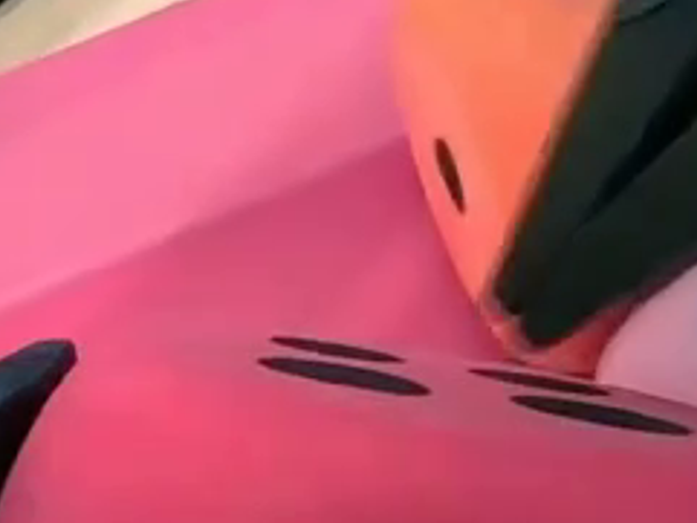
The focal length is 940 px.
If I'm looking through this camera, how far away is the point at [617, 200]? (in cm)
13.1 cm.
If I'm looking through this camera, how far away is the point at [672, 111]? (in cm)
12.8 cm.
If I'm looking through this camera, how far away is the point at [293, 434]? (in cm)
9.0 cm.
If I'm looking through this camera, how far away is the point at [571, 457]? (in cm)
9.1 cm.
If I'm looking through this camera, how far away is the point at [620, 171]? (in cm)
13.2 cm.
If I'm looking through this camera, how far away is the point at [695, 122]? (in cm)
12.3 cm.
